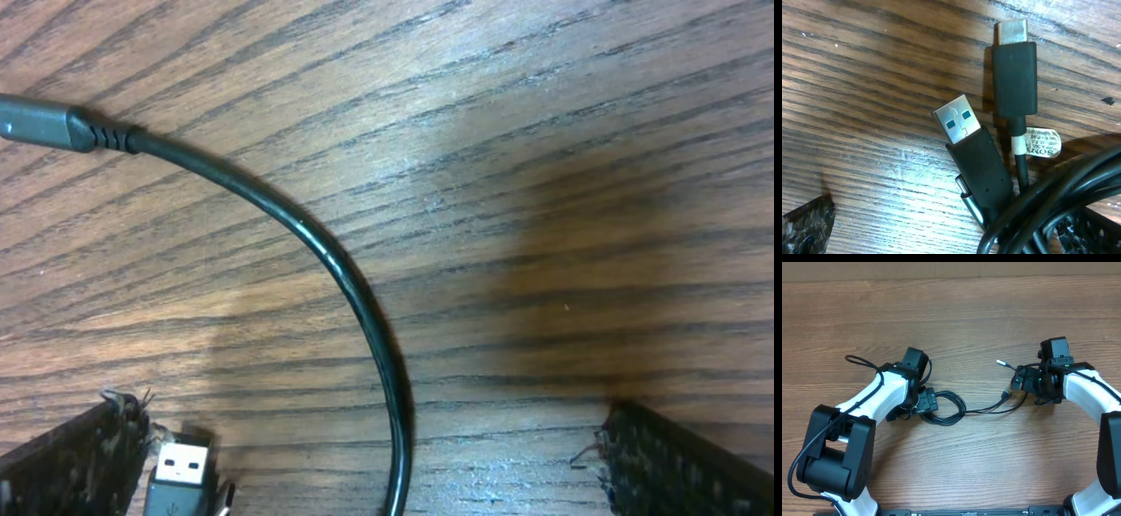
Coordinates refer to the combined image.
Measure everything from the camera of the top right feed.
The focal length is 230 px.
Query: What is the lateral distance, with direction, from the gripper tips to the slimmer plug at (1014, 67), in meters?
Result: right: 0.022
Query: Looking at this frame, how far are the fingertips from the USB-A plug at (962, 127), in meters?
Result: 0.039
